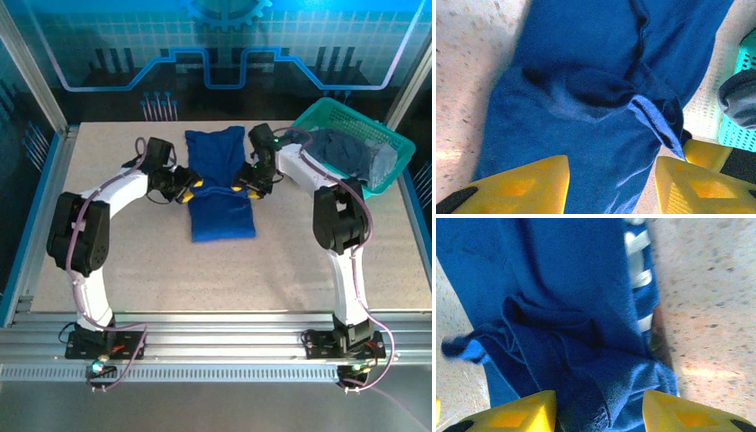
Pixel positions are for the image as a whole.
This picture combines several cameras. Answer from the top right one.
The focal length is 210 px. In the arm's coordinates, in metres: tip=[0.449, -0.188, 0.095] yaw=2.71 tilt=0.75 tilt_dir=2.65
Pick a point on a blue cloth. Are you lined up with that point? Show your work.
Blue cloth: pixel (592, 35)
Where the gripper would land if lowered straight down: (542, 105)
Gap right in the image ≈ 0.049 m
Gap up in the image ≈ 0.036 m
Image right, in the arm's axes = (cos(yaw), sin(yaw)) = (cos(2.71), sin(2.71)) = (-0.908, 0.418)
Image up, in the arm's axes = (-sin(yaw), cos(yaw)) = (-0.418, -0.908)
Move = gap right * image right + gap up * image up = 0.049 * (-0.908, 0.418) + 0.036 * (-0.418, -0.908) = (-0.060, -0.012) m
New position = tip + move = (0.449, -0.188) + (-0.060, -0.012) = (0.389, -0.200) m
Length of the move = sqrt((-0.060)^2 + (-0.012)^2) = 0.061 m
Lined up (within 0.02 m)? 0.061 >= 0.02, so no
